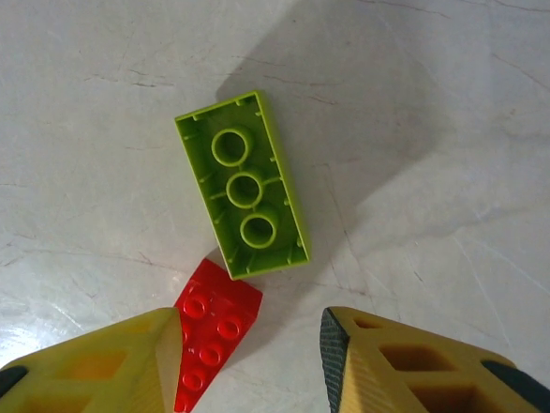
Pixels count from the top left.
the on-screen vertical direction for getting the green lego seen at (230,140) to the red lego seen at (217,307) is down
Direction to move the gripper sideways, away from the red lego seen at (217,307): right.
